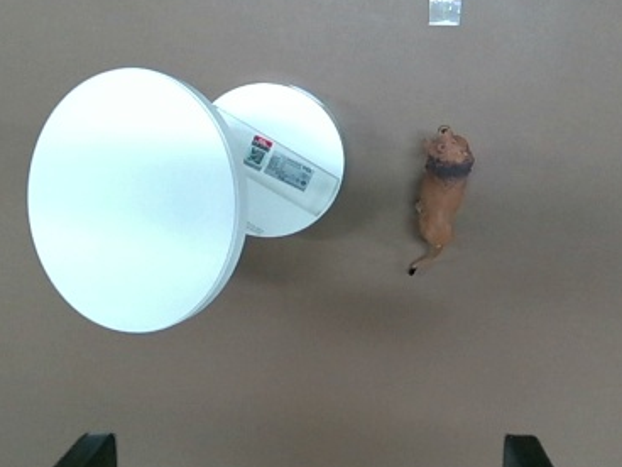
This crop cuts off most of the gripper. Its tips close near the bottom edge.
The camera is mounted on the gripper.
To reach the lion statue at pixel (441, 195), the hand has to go right.
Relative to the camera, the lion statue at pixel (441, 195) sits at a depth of 473 mm.
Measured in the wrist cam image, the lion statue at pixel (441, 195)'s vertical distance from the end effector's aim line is 40 mm up.
